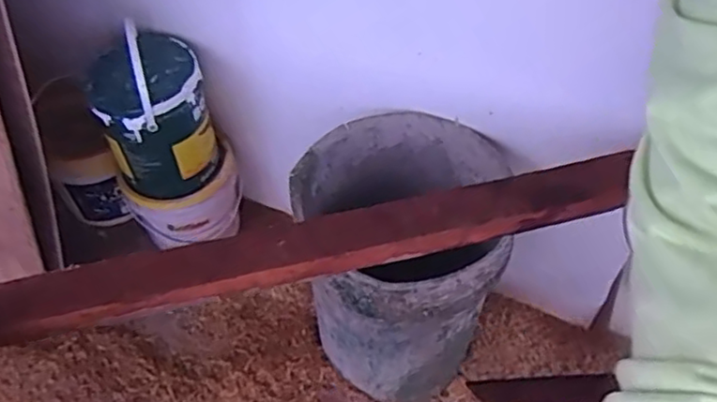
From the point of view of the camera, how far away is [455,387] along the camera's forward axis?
3.589 feet

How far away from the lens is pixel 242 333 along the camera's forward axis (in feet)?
3.77

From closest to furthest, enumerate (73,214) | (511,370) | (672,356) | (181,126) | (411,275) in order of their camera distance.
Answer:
(672,356) < (411,275) < (181,126) < (511,370) < (73,214)

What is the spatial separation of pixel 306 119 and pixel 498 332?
55.0 centimetres

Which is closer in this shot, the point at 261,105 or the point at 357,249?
the point at 357,249

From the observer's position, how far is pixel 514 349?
1.14m

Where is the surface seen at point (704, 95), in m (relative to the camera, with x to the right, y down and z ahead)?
(0.146, -0.045, 0.275)

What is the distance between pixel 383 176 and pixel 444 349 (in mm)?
274

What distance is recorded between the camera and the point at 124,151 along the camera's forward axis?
1.04 metres

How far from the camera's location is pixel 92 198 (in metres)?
1.23

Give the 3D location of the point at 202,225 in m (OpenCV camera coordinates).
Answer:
(-0.277, 0.043, 1.174)

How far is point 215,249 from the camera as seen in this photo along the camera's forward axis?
0.66 m

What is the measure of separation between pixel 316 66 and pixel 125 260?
0.69 m

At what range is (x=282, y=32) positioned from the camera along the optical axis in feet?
3.85

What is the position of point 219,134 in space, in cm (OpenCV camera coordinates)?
(-25.2, -12.1, 120.3)

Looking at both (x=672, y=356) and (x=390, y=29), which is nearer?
(x=672, y=356)

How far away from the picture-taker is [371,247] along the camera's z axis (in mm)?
670

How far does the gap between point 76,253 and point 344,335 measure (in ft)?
2.15

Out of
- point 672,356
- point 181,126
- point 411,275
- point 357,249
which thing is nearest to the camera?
point 672,356

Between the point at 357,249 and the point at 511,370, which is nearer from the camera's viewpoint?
the point at 357,249

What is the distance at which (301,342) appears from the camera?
3.699 ft

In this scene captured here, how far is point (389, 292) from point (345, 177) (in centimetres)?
26.1

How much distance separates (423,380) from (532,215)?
1.398 feet
